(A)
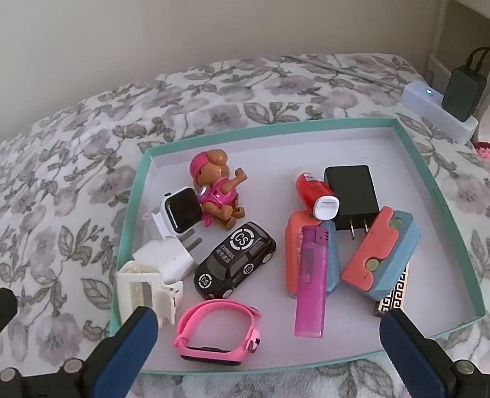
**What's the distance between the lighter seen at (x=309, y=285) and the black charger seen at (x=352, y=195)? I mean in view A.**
9 centimeters.

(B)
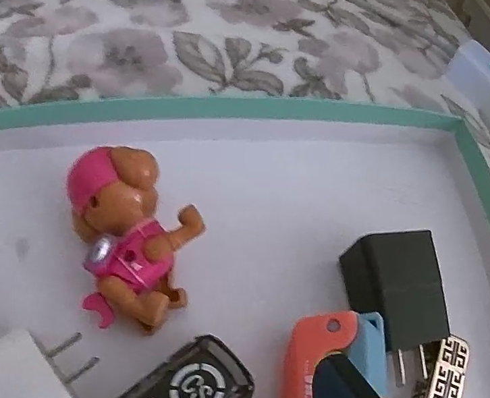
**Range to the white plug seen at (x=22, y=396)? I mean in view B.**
12 centimeters.

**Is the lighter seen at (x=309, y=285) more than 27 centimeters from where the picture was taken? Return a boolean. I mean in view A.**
False

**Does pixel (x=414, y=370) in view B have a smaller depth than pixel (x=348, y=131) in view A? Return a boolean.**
True

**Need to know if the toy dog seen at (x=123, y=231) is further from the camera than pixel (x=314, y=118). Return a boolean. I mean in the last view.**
False

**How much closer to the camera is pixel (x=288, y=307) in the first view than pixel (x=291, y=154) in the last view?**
4 centimeters.

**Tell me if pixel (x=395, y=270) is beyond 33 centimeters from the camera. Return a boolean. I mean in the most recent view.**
False

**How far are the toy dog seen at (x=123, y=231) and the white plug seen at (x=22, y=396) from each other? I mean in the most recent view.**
8 centimeters.

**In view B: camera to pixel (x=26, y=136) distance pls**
19 centimeters.

